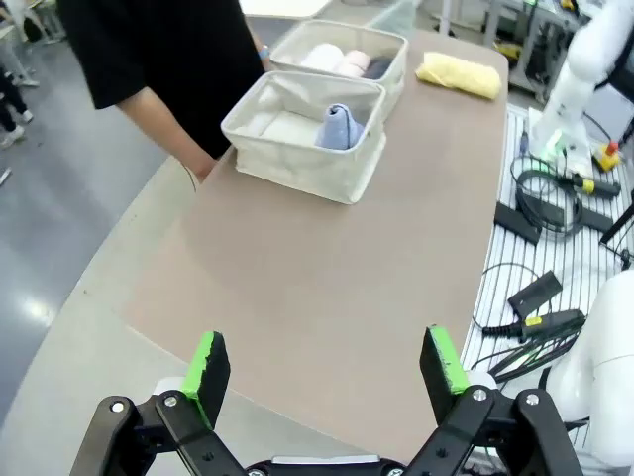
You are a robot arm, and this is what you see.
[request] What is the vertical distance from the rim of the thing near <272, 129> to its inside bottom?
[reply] about 12.7 centimeters
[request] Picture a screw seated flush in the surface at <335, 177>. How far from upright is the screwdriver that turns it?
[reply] about 88°
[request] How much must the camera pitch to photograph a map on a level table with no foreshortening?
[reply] about 30°
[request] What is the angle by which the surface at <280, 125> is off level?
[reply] about 1°
